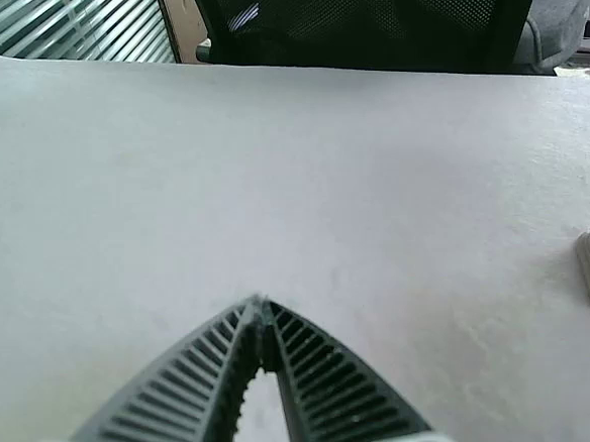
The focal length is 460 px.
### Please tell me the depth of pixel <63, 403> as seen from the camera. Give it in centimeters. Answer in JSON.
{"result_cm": 21.1}

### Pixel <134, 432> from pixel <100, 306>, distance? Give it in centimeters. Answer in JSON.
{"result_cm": 17.4}

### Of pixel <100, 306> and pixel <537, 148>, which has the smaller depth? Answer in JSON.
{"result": "pixel <100, 306>"}

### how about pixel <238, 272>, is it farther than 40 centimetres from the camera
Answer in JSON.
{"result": false}

